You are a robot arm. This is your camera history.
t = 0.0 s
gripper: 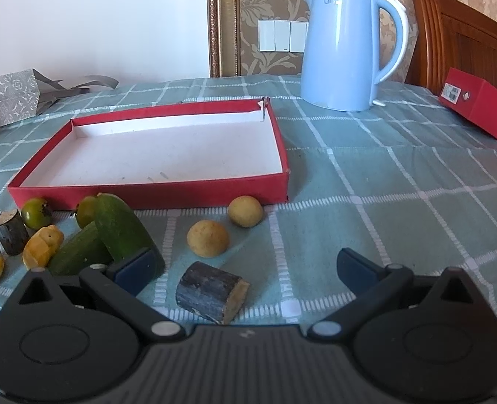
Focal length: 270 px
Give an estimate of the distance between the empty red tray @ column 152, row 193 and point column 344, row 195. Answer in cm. 19 cm.
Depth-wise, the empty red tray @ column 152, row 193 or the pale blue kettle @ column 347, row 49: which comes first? The empty red tray.
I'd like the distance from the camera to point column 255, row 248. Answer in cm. 22 cm.
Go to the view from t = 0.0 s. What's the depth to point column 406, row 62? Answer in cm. 73 cm.
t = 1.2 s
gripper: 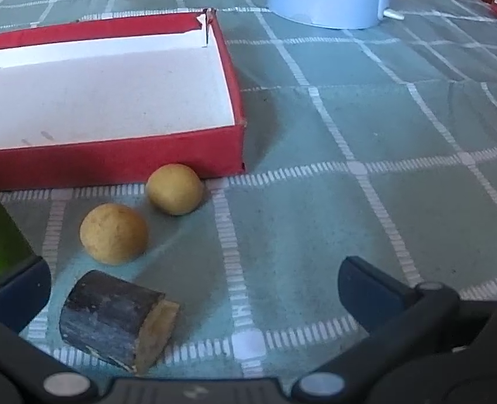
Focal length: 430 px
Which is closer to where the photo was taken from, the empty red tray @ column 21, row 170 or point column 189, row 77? The empty red tray @ column 21, row 170.
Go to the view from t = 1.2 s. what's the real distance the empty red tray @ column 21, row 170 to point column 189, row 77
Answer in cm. 17 cm.
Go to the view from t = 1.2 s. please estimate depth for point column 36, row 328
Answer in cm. 17 cm.
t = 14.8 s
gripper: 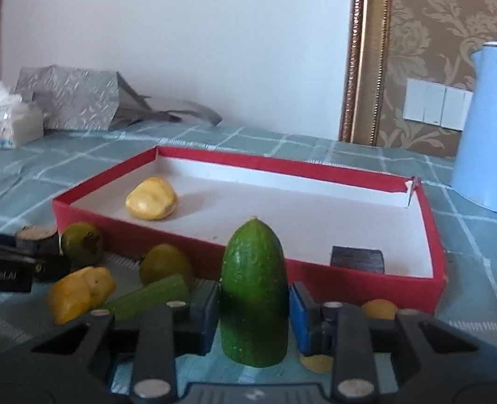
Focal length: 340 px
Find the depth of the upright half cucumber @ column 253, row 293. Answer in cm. 13 cm.
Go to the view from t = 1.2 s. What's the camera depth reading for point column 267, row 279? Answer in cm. 21 cm.
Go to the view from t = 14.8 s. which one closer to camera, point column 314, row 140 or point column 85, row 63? Point column 314, row 140.
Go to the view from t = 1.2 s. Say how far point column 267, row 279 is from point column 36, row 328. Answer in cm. 11 cm.
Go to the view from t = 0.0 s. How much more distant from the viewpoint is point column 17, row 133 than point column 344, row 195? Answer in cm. 15 cm.
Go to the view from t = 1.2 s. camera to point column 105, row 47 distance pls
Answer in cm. 37 cm.
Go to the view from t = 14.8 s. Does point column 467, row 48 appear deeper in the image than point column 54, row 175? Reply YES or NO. YES.
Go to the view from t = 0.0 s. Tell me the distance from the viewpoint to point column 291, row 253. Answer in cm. 22 cm.
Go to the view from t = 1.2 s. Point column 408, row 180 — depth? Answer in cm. 27 cm.
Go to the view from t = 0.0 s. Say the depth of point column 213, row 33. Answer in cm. 62 cm.
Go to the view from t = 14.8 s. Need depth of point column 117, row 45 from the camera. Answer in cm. 90 cm.
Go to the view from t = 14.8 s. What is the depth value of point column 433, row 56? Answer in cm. 62 cm.
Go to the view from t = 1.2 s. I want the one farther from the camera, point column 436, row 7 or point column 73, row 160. Point column 436, row 7.
